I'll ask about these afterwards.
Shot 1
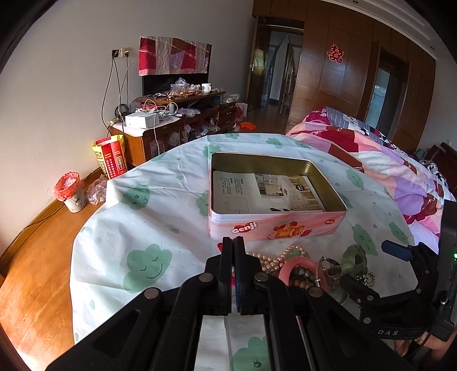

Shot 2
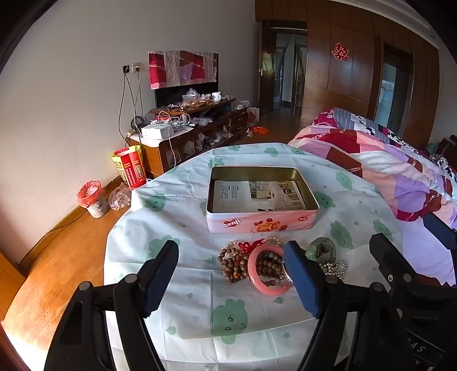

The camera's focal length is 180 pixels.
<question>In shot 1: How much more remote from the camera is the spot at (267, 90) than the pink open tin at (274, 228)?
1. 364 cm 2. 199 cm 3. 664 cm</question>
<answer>1. 364 cm</answer>
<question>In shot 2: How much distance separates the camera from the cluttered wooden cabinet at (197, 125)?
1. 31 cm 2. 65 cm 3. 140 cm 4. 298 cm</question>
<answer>3. 140 cm</answer>
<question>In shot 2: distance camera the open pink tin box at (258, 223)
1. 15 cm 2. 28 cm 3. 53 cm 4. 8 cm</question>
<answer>2. 28 cm</answer>
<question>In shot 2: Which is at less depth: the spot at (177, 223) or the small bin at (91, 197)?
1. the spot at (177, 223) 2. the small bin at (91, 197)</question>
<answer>1. the spot at (177, 223)</answer>
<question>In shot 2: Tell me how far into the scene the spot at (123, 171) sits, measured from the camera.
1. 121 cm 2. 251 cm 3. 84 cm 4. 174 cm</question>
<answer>1. 121 cm</answer>
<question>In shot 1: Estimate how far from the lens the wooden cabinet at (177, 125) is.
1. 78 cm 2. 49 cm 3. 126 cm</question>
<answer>3. 126 cm</answer>
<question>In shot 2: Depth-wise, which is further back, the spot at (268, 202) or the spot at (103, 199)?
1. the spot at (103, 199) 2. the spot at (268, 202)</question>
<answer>1. the spot at (103, 199)</answer>
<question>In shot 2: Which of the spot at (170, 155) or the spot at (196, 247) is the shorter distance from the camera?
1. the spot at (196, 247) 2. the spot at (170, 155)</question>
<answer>1. the spot at (196, 247)</answer>
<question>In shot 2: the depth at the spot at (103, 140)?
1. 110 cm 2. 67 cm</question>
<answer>1. 110 cm</answer>
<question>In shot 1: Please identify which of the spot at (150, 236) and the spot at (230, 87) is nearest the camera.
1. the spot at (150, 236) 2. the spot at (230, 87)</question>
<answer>1. the spot at (150, 236)</answer>
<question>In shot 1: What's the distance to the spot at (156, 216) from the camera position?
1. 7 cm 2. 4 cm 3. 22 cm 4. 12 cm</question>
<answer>3. 22 cm</answer>
